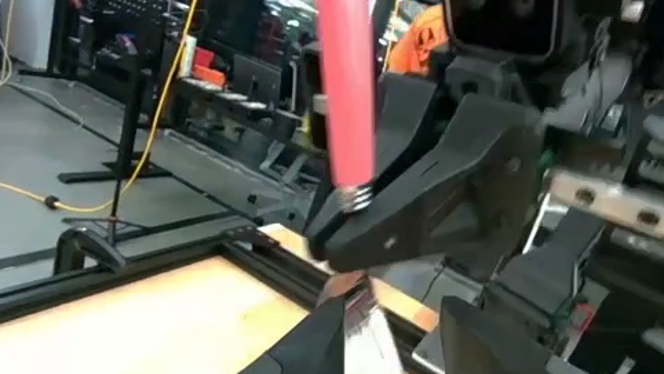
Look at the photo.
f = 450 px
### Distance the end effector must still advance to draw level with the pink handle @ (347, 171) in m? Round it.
0.03 metres

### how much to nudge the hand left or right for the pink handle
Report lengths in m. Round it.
Left 0.01 metres

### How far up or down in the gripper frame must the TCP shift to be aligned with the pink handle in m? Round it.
Up 0.03 metres

